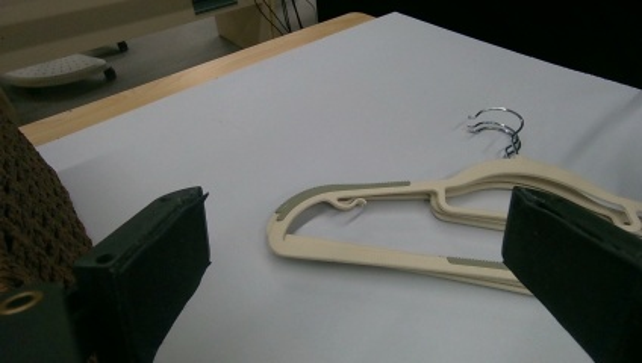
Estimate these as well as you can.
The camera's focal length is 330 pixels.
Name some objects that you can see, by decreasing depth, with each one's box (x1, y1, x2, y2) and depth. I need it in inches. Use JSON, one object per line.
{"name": "beige plastic clothes hanger", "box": [268, 156, 642, 293], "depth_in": 11.9}
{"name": "brown woven basket", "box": [0, 110, 92, 292], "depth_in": 6.8}

